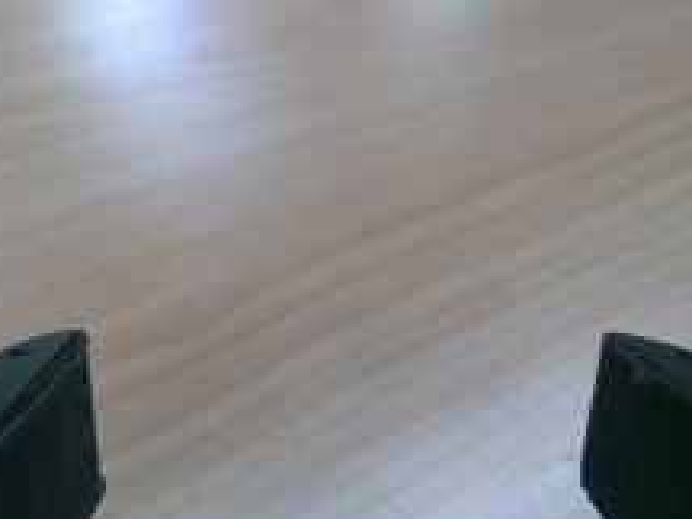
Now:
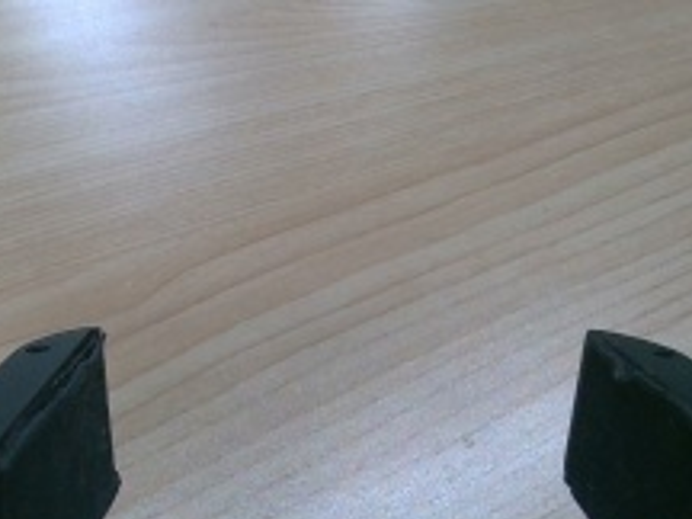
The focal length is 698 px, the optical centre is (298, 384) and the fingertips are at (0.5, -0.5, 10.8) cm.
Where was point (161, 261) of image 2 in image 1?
[237, 278]
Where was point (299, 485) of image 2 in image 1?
[391, 508]
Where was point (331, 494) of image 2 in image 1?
[427, 518]
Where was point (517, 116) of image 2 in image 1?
[599, 109]
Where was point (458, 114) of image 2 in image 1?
[535, 110]
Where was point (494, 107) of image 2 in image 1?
[574, 100]
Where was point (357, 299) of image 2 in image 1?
[442, 310]
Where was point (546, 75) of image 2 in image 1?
[626, 63]
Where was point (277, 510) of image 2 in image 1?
out of view
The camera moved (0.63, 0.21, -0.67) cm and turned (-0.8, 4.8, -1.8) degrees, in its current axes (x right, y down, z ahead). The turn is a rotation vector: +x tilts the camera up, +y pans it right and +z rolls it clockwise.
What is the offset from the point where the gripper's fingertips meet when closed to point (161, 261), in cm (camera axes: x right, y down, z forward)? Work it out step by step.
In image 1: (237, 278)
Lens distortion: small
Without the rotation = (237, 278) rotated by (0.8, -4.8, 1.8) degrees = (181, 264)
Parallax in x = 181 - 161 = 20 px
Pixels from centre = 181 - 298 = -117 px
Depth = (focal length · move right - pixels from centre · move ahead) / parallax = (698 · 0.63 - (-117) · (-0.67)) / 20 = (439.74 - 78.39) / 20 = 361.35 / 20 = 18.1 cm
Right of the camera = (x - centre x) · depth / focal length = (161 - 298) · 18.1 / 698 = -3.6 cm
Down from the camera = (y - centre y) · depth / focal length = (261 - 384) · 18.1 / 698 = -3.2 cm
Offset = (right, down, depth) - fingertips = (-3.6, -3.2, 18.1) - (0.5, -0.5, 10.8) = (-4.1, -2.7, 7.3) cm
Is that point where the fingertips would close? no
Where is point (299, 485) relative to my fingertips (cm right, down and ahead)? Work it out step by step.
In image 1: (391, 508)
Lens distortion: small
Without the rotation = (391, 508) rotated by (0.8, -4.8, 1.8) degrees = (328, 499)
Parallax in x = 328 - 299 = 29 px
Pixels from centre = 328 - 298 = 30 px
Depth = (focal length · move right - pixels from centre · move ahead) / parallax = (698 · 0.63 - 30 · (-0.67)) / 29 = (439.74 - (-20.1)) / 29 = 459.84 / 29 = 15.9 cm
Right of the camera = (x - centre x) · depth / focal length = (299 - 298) · 15.9 / 698 = 0.0 cm
Down from the camera = (y - centre y) · depth / focal length = (485 - 384) · 15.9 / 698 = 2.3 cm
Offset = (right, down, depth) - fingertips = (0.0, 2.3, 15.9) - (0.5, -0.5, 10.8) = (-0.5, 2.8, 5.1) cm
Is that point where the fingertips would close? no
